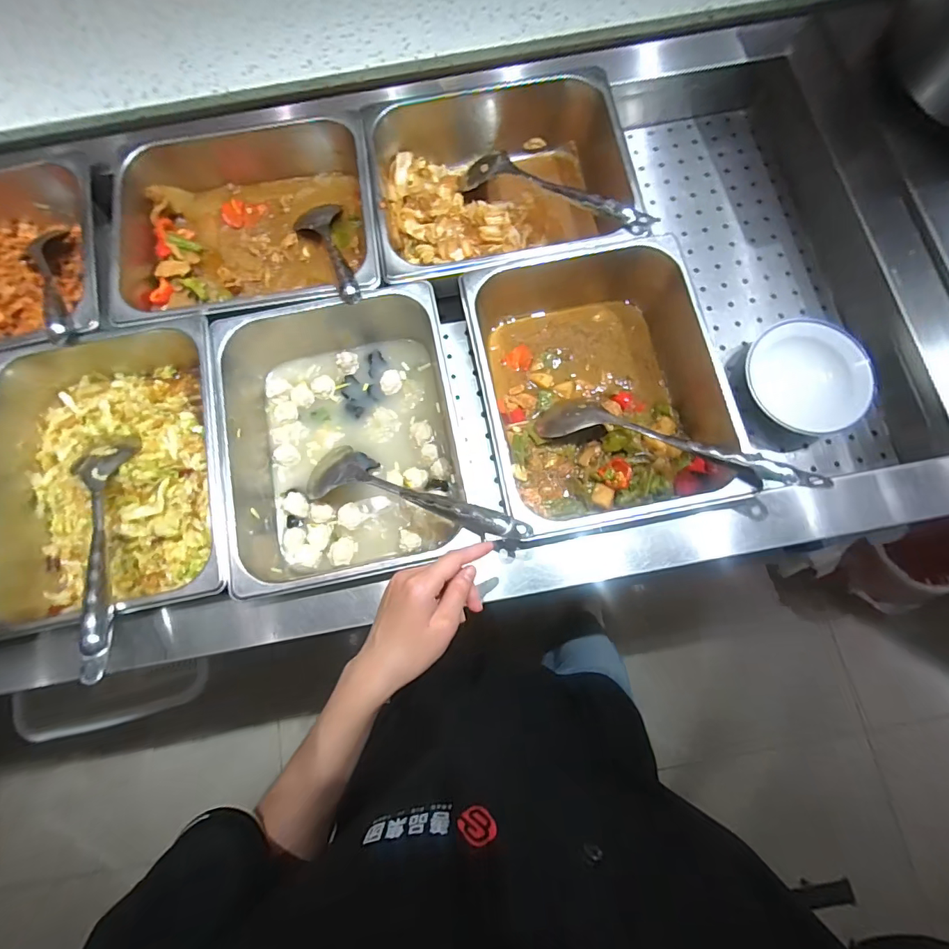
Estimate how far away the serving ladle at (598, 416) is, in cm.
49.8
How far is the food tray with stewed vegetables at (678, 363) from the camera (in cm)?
54.4
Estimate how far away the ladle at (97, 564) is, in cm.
48.8
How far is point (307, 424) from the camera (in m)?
0.488
